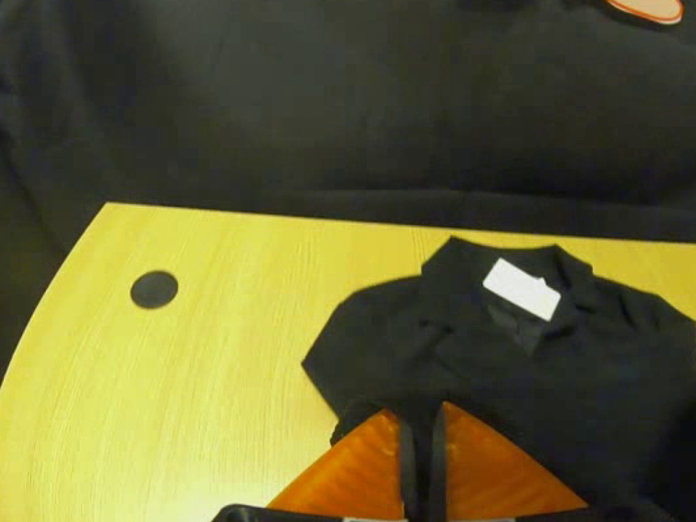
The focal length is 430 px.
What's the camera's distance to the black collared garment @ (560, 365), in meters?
0.315 m
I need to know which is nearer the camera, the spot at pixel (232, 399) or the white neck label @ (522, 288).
the spot at pixel (232, 399)
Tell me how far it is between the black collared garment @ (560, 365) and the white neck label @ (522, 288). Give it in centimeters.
10.8 cm
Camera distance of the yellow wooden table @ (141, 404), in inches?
11.2 in
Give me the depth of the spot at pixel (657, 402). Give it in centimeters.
26.9 cm
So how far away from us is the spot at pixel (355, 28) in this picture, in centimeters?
41.1 cm
